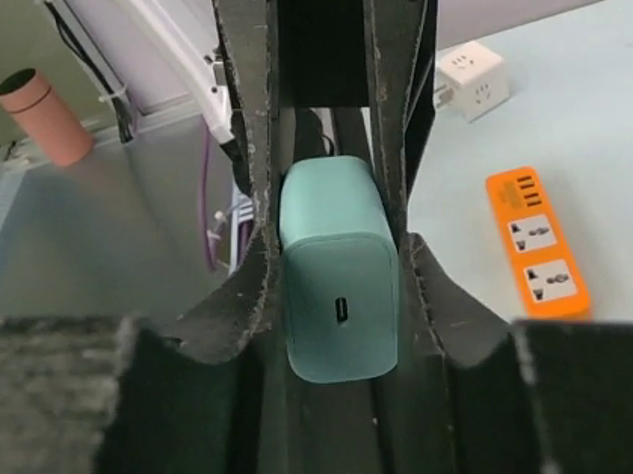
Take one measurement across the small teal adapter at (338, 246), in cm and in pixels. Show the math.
Real size ≈ 6.1 cm
Edges: (333, 157), (347, 381)
Size in the image = √((347 − 333)² + (381 − 157)²) = 224 px
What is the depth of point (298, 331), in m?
0.15
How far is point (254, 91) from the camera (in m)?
0.17
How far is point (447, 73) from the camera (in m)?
0.66
